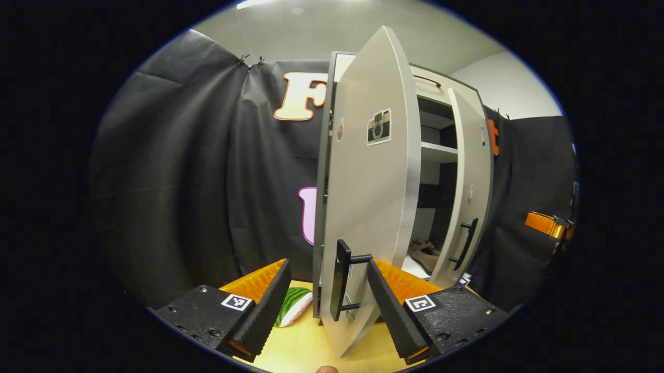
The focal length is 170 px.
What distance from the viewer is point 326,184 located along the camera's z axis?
1.160 ft

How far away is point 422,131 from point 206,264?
106.7cm

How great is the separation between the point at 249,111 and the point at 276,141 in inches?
8.68

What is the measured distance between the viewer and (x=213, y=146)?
50.4cm

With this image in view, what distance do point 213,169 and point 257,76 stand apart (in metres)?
0.566

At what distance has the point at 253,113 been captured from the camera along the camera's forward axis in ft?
2.002

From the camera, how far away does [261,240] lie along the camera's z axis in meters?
0.679

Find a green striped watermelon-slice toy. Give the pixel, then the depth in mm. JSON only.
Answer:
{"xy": [293, 307], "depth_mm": 424}

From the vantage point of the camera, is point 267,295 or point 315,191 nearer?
point 267,295

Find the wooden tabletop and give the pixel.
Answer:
(306, 347)

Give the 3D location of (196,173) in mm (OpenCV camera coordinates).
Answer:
(-466, -56, 426)

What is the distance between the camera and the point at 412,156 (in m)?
0.110

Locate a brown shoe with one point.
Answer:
(426, 254)

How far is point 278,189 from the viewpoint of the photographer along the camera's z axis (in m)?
0.671

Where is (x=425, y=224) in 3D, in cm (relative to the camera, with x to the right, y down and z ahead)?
(41.9, 18.7, 65.2)

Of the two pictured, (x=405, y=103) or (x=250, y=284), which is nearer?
(x=250, y=284)

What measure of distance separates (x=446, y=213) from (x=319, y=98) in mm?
763

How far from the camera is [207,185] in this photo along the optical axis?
1.588 feet

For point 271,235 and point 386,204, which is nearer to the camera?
point 386,204

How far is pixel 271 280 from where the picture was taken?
0.308 feet

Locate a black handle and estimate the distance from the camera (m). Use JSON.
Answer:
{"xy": [428, 81], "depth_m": 0.324}
